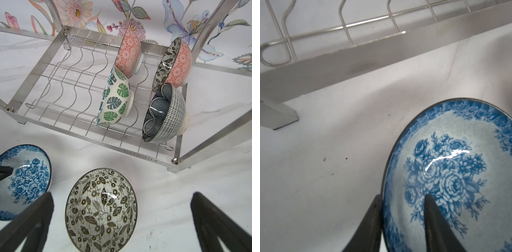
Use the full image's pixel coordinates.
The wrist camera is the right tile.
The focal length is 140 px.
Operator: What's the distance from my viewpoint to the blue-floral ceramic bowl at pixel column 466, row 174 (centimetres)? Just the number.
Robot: 13.0
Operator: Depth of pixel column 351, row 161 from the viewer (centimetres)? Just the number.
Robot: 13.4
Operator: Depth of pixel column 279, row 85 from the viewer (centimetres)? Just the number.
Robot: 8.3
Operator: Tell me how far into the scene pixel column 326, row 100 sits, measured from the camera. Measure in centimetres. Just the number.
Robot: 13.9
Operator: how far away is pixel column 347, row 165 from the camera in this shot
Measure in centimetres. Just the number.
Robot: 13.3
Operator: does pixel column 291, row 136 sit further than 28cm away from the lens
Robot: no
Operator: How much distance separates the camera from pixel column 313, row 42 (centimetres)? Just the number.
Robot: 14.4
